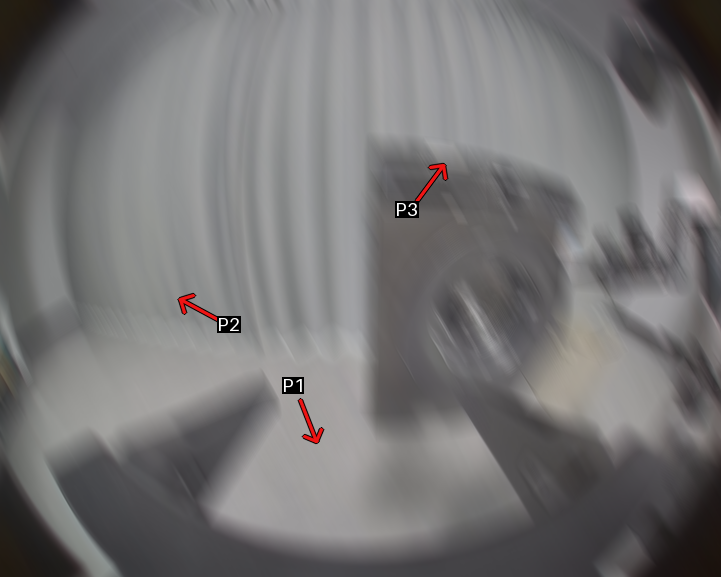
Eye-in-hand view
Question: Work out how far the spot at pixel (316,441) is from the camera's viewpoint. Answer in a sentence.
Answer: It's about 56.1 centimetres away.

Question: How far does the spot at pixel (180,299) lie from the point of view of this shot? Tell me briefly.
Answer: Looks like 97.6 centimetres.

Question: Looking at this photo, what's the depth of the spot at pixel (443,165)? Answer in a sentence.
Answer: I'd estimate 33.6 centimetres.

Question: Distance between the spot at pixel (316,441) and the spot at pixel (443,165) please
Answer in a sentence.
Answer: I'd say 87.5 centimetres.

